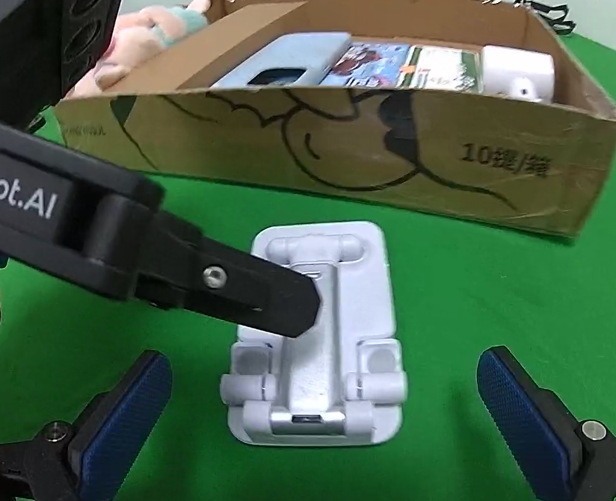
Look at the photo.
- From the camera, how far is the plush toy seen at (142, 36) (millimetres)? Answer in JSON.
- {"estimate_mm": 267}
- Is the distance from the camera to the spot at pixel (243, 118) smaller than the distance from the camera to the spot at pixel (240, 379)? Answer in JSON.
- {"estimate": false}
- Compared to the box seen at (383, 162), how much farther from the lens is the spot at pixel (164, 41) (millimetres)? Answer in JSON.
- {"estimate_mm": 99}
- Could you estimate how far the spot at pixel (334, 362) is from the camera (millimetres)? Answer in JSON.
- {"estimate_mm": 135}
- which one is more distant the spot at pixel (378, 25) or the spot at pixel (78, 347)
Answer in JSON.
- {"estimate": "spot at pixel (378, 25)"}
- Camera-to-spot at pixel (579, 220) range (millimetres)? Answer in JSON.
- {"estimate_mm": 166}
- How distant is the plush toy seen at (142, 36) from the box seen at (383, 162) (millimetres)? Answer in JSON.
- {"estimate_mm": 251}
